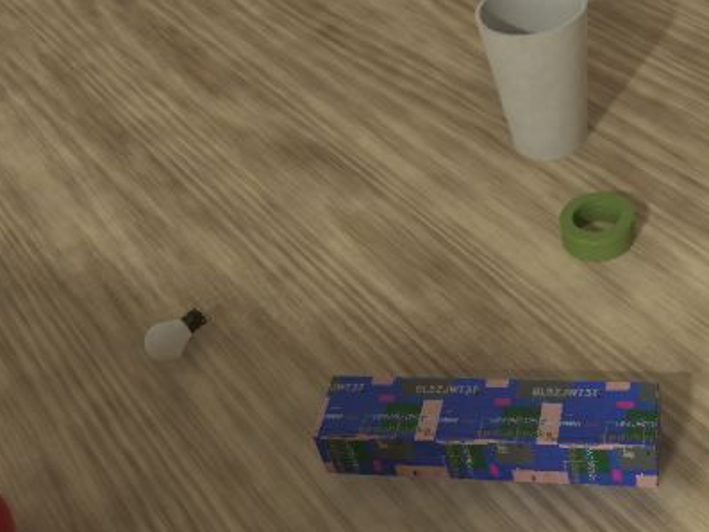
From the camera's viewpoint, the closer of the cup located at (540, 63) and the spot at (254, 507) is the spot at (254, 507).
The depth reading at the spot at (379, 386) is 67.4 cm.
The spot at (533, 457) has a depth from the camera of 62.6 cm.
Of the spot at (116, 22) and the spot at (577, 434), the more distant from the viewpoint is the spot at (116, 22).
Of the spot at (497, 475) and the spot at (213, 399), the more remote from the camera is the spot at (213, 399).
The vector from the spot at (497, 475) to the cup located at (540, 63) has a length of 29.4 cm.
